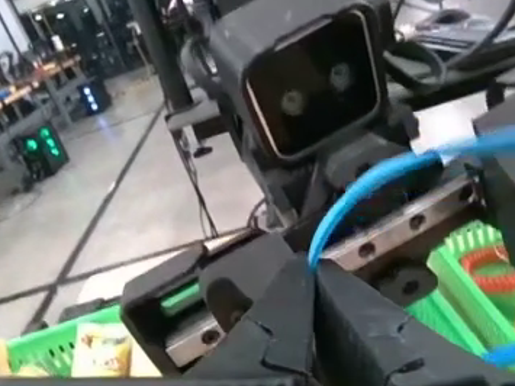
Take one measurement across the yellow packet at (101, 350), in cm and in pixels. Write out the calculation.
Physical span: about 3.2 cm
Opposite edges: (74, 350), (131, 350)
Span in pixels = 131 - 74 = 57 px
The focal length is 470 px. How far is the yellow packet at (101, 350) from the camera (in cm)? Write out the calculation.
Depth = focal length * physical span / span in pixels = 470 * 3.2 / 57 = 26.4 cm
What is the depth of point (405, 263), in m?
0.159
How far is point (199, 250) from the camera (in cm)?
15.1
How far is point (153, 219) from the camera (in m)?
2.967
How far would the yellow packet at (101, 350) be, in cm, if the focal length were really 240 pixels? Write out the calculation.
Depth = focal length * physical span / span in pixels = 240 * 3.2 / 57 = 13.5 cm
